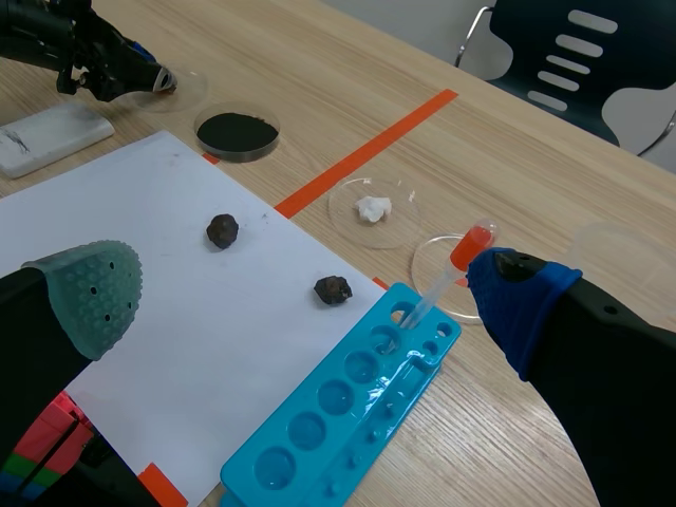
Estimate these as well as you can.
> Please tell me whether the surface at (x=634, y=158) or the blue well tray at (x=349, y=401) is farther from the camera.
a. the blue well tray at (x=349, y=401)
b. the surface at (x=634, y=158)
b
> The surface at (x=632, y=184) and the surface at (x=469, y=217): which of them is farther from the lens?
a. the surface at (x=632, y=184)
b. the surface at (x=469, y=217)
a
> the depth at the surface at (x=244, y=401)?
a. 12.6 cm
b. 130.8 cm
c. 27.5 cm
d. 60.0 cm
c
> How far off is the surface at (x=390, y=355) from whoever took this picture?
a. 44.2 cm
b. 23.1 cm
b
> Distance of the surface at (x=468, y=201) from the lens?
a. 24.8 cm
b. 42.4 cm
b
> Estimate, in the real 3D scene, the distance from the surface at (x=244, y=401) to the blue well tray at (x=349, y=401).
a. 4.6 cm
b. 9.5 cm
b
